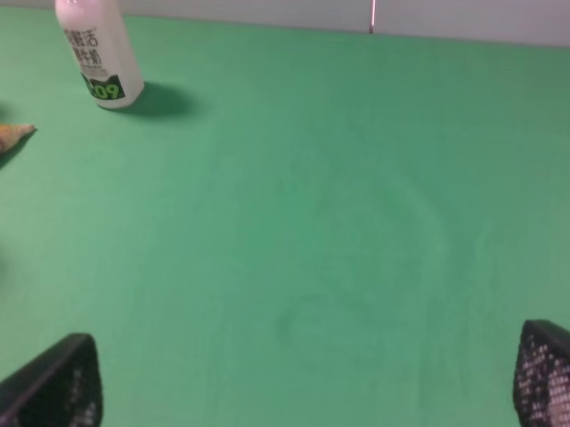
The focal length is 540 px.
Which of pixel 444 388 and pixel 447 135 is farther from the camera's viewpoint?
pixel 447 135

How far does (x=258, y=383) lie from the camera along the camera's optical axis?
377 mm

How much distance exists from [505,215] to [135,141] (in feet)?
1.18

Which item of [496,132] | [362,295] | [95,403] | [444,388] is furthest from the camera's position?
[496,132]

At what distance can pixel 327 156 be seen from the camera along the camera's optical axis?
525 millimetres

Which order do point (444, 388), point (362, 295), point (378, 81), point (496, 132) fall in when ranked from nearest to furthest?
point (444, 388) < point (362, 295) < point (496, 132) < point (378, 81)

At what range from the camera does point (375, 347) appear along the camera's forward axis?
0.39m

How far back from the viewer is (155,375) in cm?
38.5

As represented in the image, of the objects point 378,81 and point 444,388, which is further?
point 378,81

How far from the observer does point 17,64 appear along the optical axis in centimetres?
65.7

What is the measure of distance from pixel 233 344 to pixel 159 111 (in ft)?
0.97

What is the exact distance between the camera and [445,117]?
0.55 meters

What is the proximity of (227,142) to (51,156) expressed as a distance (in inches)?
6.91

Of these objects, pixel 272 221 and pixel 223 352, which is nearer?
pixel 223 352

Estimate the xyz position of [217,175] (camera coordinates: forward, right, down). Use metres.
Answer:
(0.515, -0.066, -0.037)

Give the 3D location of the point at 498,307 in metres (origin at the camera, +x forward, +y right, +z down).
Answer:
(0.407, 0.157, 0.069)

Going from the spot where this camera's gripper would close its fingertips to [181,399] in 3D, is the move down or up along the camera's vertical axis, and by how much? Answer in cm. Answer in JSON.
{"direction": "down", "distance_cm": 9.7}

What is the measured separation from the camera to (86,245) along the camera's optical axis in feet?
1.53

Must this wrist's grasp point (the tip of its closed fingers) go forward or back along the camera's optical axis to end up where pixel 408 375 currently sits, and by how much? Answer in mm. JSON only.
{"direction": "forward", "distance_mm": 255}

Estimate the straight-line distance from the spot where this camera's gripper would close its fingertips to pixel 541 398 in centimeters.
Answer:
5.3

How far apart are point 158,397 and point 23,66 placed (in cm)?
46.9

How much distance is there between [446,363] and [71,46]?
1.449ft

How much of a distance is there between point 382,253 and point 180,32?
416 mm

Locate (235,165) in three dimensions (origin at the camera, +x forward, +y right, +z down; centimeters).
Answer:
(52.2, -4.9, -4.7)

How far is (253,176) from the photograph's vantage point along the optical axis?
512 mm

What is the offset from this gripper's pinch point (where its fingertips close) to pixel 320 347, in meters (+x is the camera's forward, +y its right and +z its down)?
(0.272, 0.021, 0.066)

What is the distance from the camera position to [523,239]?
0.45m
